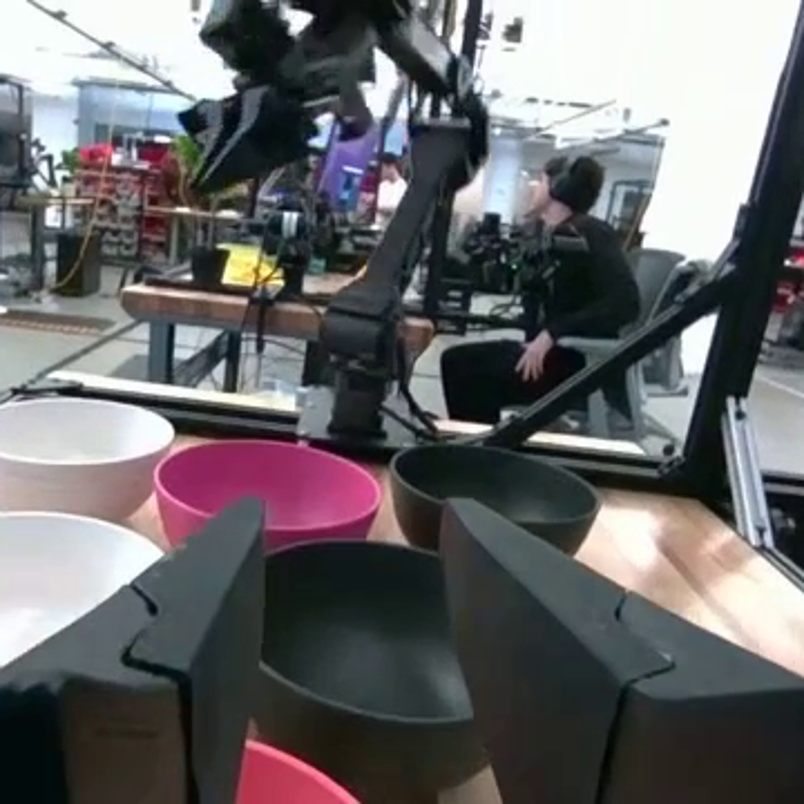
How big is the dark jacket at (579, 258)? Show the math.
Real size ≈ 30.3 cm
Edge pixels: (578, 215), (582, 336)
Apparent size = √((582 − 578)² + (336 − 215)²) = 121 px
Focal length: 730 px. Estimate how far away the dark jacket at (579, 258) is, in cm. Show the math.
Depth = focal length × real size / apparent size = 730 × 30.3 / 121 = 182.8 cm
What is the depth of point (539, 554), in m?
0.085
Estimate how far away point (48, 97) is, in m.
5.050
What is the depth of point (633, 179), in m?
4.495
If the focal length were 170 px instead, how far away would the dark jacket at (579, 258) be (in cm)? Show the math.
Depth = focal length × real size / apparent size = 170 × 30.3 / 121 = 42.6 cm
